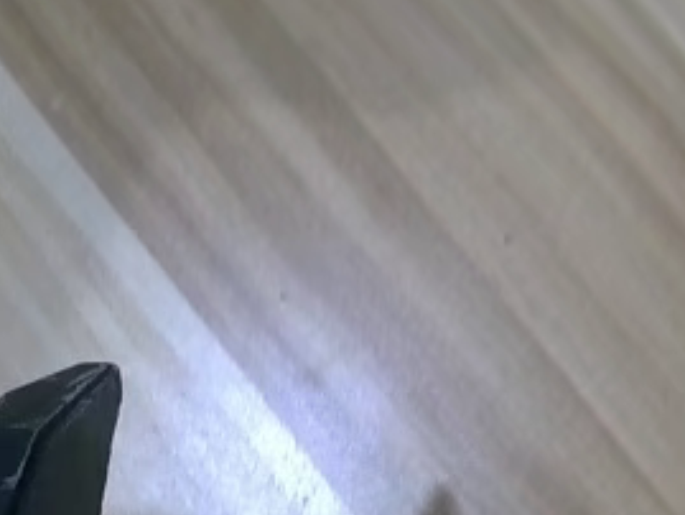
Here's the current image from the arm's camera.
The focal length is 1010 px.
the point at (625, 444)–the point at (508, 485) distance (cm): 2.9
distance between the point at (658, 256) and the point at (39, 256) (cm): 14.1
depth at the point at (250, 159) (cm): 23.3
the point at (597, 202) to the point at (250, 159) straight line (cm): 8.2
